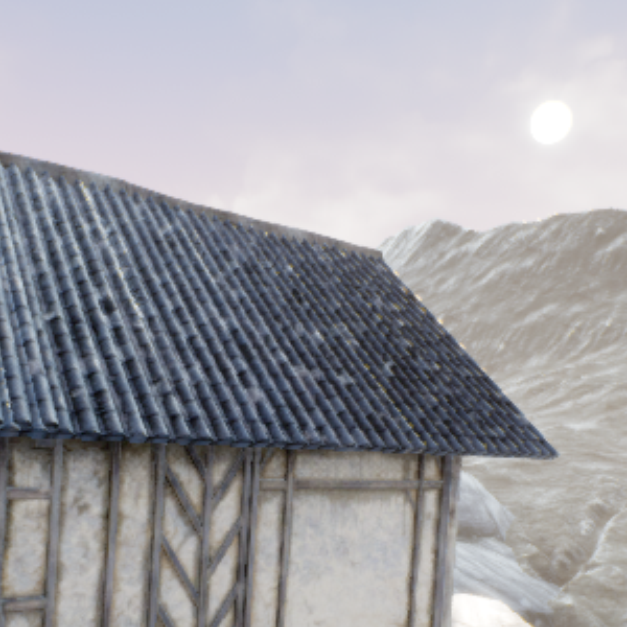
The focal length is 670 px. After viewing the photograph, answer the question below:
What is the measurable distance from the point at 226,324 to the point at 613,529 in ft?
121

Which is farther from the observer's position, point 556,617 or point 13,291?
point 556,617

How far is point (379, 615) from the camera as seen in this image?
22.8 feet

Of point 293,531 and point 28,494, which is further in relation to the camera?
point 293,531

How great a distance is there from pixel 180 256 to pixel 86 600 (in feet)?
13.4

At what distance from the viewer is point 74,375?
5.20 meters

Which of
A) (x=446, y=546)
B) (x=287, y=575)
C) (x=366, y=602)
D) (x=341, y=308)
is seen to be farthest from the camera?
(x=341, y=308)

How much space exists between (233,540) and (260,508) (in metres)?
0.42

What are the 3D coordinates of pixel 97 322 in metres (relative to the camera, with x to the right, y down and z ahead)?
(-1.94, 0.12, 6.01)

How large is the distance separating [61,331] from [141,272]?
174cm

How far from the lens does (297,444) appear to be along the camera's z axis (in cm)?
582

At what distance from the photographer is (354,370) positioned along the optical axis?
743 cm

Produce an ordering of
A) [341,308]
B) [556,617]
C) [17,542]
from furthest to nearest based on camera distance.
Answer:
[556,617] → [341,308] → [17,542]

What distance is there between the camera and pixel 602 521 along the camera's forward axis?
128 ft

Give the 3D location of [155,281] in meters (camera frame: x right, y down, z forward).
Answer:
(-1.66, -0.28, 7.10)

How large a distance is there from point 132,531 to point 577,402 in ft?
222

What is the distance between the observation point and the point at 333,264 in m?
9.99

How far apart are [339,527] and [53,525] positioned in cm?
296

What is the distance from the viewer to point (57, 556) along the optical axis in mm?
5077

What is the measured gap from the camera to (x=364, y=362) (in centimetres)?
783

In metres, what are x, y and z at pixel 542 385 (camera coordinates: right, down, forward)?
(25.58, 8.63, 75.78)

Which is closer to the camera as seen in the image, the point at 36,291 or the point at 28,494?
the point at 28,494

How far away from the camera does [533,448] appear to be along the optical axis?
7769 mm
